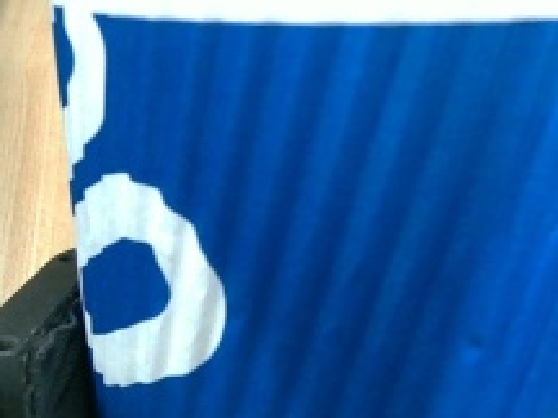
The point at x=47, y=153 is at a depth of 21.2 cm.
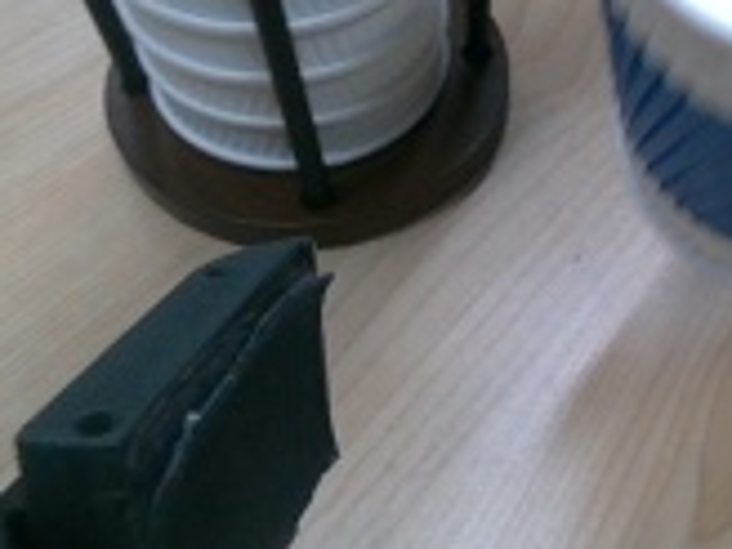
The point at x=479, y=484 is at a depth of 21.4 cm.
